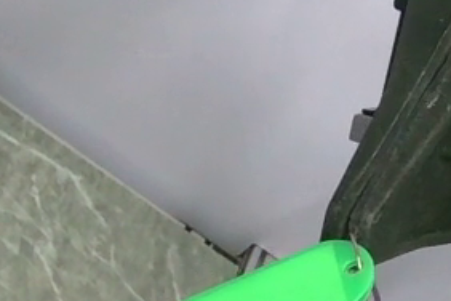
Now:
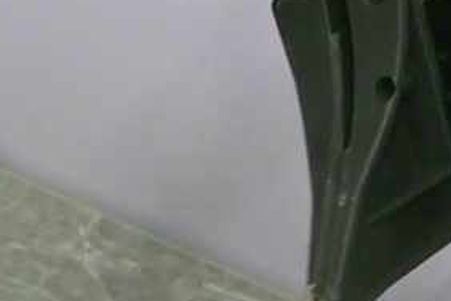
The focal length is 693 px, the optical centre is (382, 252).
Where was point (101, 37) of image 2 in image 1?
out of view
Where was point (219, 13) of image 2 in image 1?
out of view
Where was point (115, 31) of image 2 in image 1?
out of view
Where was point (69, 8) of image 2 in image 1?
out of view
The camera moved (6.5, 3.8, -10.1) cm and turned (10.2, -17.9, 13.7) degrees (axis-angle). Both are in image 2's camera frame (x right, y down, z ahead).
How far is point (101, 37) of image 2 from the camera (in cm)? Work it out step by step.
Same point in image 1: out of view, so can't triangulate
Depth by eye ≈ 84.1 cm
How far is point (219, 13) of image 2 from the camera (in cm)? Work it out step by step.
Same point in image 1: out of view, so can't triangulate
Depth by eye ≈ 79.2 cm
